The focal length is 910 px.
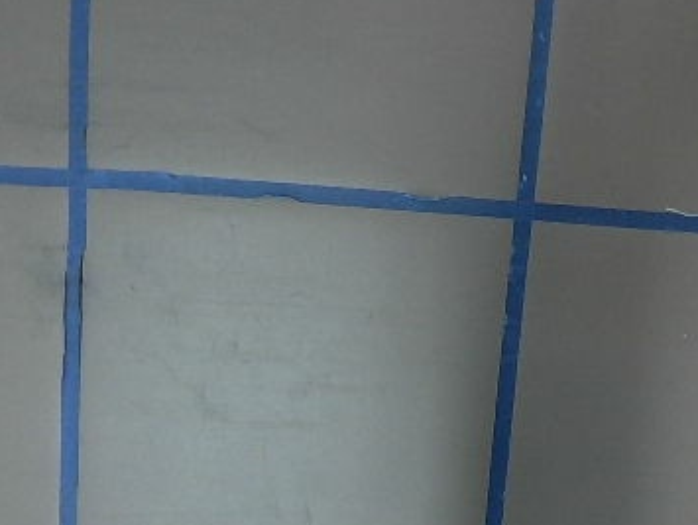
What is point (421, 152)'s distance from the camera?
48.8cm

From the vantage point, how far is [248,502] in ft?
1.679

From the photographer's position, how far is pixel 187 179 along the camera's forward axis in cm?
49.7

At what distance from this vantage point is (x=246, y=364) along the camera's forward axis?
50.4 cm

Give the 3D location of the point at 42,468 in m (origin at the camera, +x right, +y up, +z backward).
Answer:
(-0.172, -0.116, -0.517)

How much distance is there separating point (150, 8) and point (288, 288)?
0.162 metres

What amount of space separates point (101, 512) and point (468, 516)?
208 mm

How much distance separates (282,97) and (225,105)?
0.030m

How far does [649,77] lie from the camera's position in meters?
0.477

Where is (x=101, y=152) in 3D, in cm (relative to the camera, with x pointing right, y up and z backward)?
(-13.1, 5.8, -49.9)

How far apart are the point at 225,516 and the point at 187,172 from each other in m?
0.193

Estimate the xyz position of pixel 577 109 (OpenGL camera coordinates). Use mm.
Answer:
(121, 81, -481)

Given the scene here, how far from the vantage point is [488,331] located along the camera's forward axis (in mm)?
495

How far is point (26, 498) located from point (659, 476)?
357 mm

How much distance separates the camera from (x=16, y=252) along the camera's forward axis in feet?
1.661

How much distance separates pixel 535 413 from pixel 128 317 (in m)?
0.230

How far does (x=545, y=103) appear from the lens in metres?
0.482

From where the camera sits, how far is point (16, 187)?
50.3 centimetres
